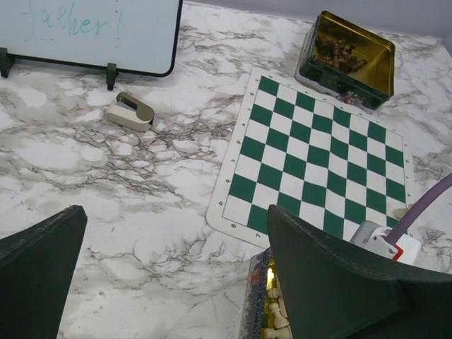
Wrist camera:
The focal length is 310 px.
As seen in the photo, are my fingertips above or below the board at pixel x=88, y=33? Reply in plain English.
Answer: The fingertips appear below the board at pixel x=88, y=33 in the photo.
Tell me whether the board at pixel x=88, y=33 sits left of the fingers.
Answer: yes
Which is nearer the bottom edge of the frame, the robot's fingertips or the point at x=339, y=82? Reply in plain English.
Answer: The robot's fingertips are nearer the bottom of the frame than the point at x=339, y=82.
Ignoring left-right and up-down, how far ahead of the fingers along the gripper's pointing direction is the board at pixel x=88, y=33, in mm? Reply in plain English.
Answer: 353 mm or so.
